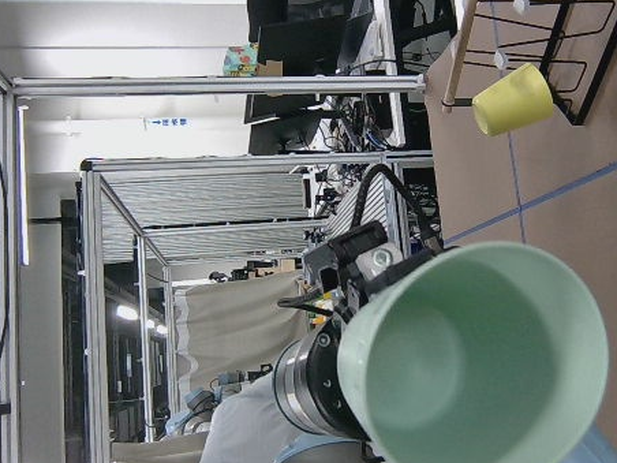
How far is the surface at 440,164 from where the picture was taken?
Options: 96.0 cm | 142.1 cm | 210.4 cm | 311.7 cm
142.1 cm
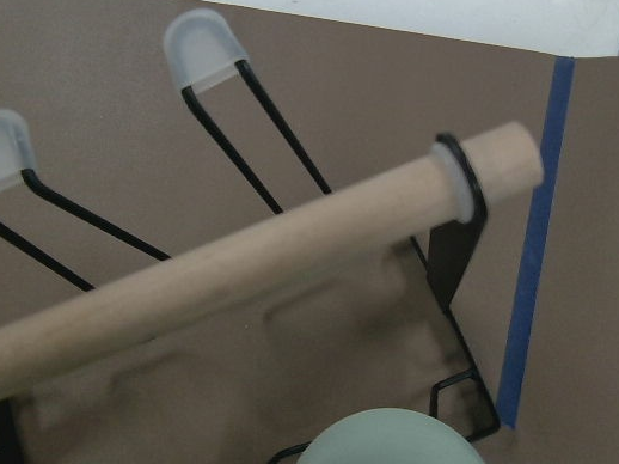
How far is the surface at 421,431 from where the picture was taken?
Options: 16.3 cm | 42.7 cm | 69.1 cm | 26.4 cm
16.3 cm
